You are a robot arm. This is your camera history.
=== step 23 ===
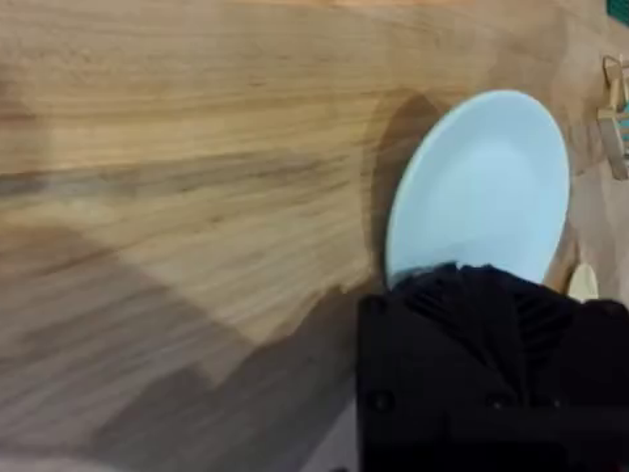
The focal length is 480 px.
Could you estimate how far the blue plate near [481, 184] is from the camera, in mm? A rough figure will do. 195 mm.
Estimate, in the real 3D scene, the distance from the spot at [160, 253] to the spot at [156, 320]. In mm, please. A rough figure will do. 16 mm.
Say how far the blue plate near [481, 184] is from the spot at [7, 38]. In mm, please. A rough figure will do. 163 mm.
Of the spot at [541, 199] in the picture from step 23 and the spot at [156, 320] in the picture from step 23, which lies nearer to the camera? The spot at [156, 320] in the picture from step 23.
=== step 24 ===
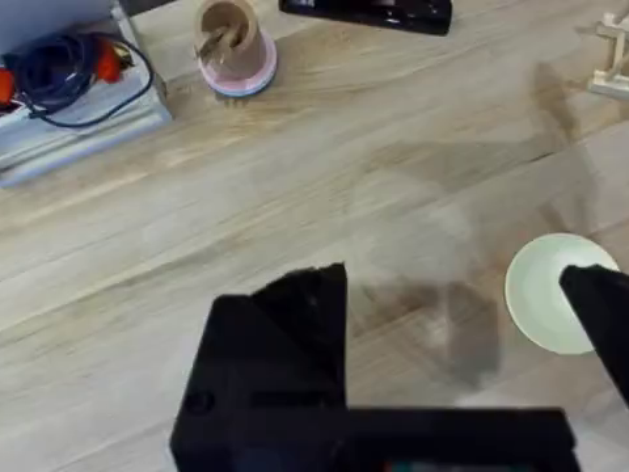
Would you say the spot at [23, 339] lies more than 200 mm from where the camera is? Yes.
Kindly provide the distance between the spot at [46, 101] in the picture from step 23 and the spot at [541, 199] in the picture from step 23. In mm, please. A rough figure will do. 189 mm.
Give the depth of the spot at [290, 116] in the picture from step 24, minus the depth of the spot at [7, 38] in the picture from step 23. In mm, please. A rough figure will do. 407 mm.
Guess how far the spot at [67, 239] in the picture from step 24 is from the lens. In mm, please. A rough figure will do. 487 mm.
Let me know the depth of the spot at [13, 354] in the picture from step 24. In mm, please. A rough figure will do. 466 mm.
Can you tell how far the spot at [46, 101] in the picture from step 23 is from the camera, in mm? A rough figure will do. 99 mm.
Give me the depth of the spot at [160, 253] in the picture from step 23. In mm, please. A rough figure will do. 117 mm.
